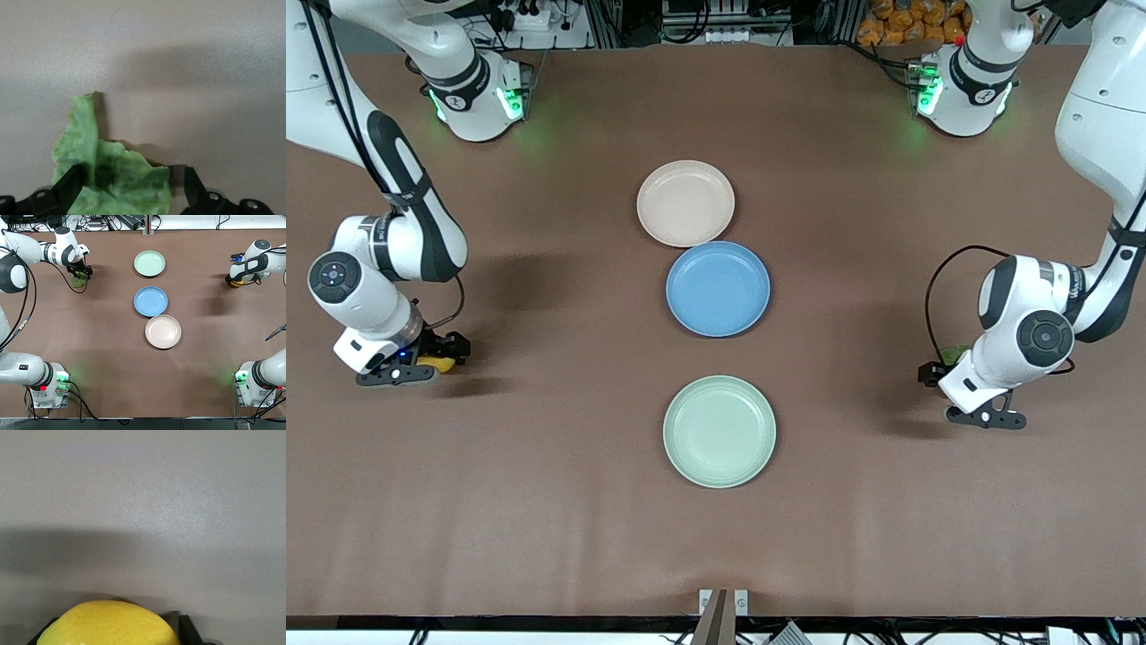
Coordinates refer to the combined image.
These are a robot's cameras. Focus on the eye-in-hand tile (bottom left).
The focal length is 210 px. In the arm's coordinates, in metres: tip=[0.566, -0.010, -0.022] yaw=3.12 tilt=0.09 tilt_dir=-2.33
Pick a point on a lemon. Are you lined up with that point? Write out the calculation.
Lemon: pixel (109, 637)
Going straight down, the gripper lands at: (121, 619)
Error right in the picture ~ -0.006 m
Error up in the picture ~ 0.014 m (as if seen from straight overhead; perspective puts the point's pixel below the landing spot)
Picture right, in the arm's axes = (cos(yaw), sin(yaw)) = (cos(3.12), sin(3.12)) = (-1.000, 0.022)
Picture up, in the arm's axes = (-sin(yaw), cos(yaw)) = (-0.022, -1.000)
Move = error right * picture right + error up * picture up = -0.006 * (-1.000, 0.022) + 0.014 * (-0.022, -1.000) = (0.006, -0.014) m
Target = tip + move = (0.566, -0.010) + (0.006, -0.014) = (0.572, -0.024) m
Distance to move = sqrt(0.006**2 + (-0.014)**2) = 0.015 m
Lined up (within 0.02 m)? 0.015 < 0.02, so yes
